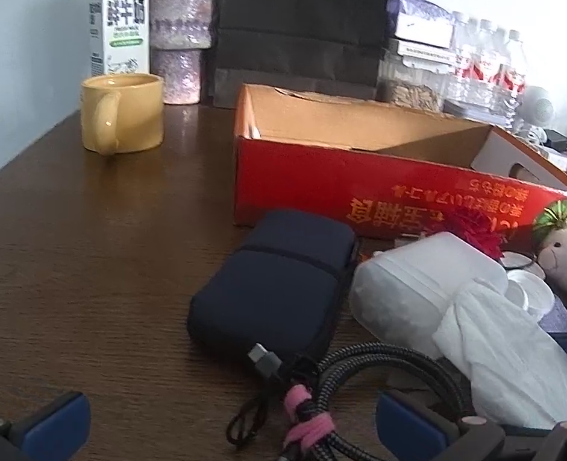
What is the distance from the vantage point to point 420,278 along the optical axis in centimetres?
23.5

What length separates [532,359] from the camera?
20.1 centimetres

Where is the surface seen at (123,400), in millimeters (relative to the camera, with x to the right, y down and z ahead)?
(-74, 78, 189)

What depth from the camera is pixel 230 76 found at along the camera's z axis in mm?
678

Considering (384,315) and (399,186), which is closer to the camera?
(384,315)

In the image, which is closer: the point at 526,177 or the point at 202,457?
the point at 202,457

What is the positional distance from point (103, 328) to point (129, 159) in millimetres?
269

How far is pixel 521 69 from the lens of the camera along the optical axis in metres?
0.743

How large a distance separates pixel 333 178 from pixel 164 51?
46.2 cm

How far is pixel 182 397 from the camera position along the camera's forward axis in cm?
19.7

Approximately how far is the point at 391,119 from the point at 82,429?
0.504 meters

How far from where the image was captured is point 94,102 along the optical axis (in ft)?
1.422

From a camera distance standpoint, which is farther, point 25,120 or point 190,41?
point 25,120

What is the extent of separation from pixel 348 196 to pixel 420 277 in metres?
0.114

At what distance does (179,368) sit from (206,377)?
15mm

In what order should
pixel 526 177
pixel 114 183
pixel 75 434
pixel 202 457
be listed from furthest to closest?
pixel 526 177 → pixel 114 183 → pixel 202 457 → pixel 75 434

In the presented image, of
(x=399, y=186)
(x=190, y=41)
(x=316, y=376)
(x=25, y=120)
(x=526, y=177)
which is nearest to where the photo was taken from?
(x=316, y=376)

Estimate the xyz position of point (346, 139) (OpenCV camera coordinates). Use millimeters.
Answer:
(79, -112, 546)

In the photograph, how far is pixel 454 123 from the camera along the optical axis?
1.769ft

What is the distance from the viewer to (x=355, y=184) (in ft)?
1.082

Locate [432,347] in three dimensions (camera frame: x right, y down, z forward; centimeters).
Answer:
(7.8, 5.8, 21.7)

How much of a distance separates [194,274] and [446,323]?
160 mm

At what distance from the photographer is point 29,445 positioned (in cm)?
8.4
